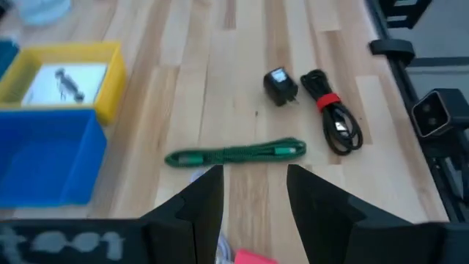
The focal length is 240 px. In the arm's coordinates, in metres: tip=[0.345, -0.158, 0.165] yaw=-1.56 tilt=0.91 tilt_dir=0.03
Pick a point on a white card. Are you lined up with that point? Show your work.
White card: pixel (66, 84)
Spot straight below the gripper: (252, 236)
Offset right in the image ≈ -0.255 m
Offset up in the image ≈ 0.195 m
Image right, in the arm's axes = (cos(yaw), sin(yaw)) = (cos(-1.56), sin(-1.56)) = (0.011, -1.000)
Image up, in the arm's axes = (-sin(yaw), cos(yaw)) = (1.000, 0.011)
Move = offset right × image right + offset up × image up = -0.255 × (0.011, -1.000) + 0.195 × (1.000, 0.011) = (0.192, 0.257) m
Goal = tip + move = (0.345, -0.158) + (0.192, 0.257) = (0.537, 0.099) m
Distance to move = √(0.192² + 0.257²) = 0.321 m
Lined up (within 0.02 m)? 0.321 ≥ 0.02, so no
